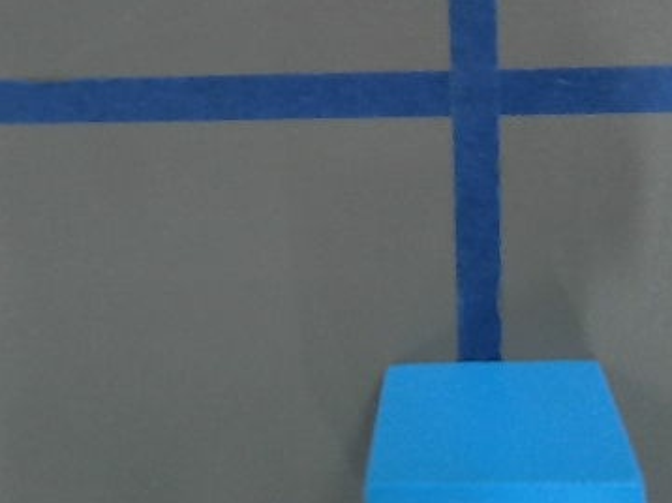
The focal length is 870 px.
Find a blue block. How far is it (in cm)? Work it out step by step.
Location: (504, 468)
Opposite edges: (368, 471), (639, 471)
Size in the image = 639 - 368 = 271 px
Physical size ≈ 4.7 cm
Depth = focal length × physical size / size in the image = 870 × 4.7 / 271 = 15.1 cm
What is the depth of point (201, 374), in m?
0.203
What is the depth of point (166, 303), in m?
0.201
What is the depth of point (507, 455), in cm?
15.7
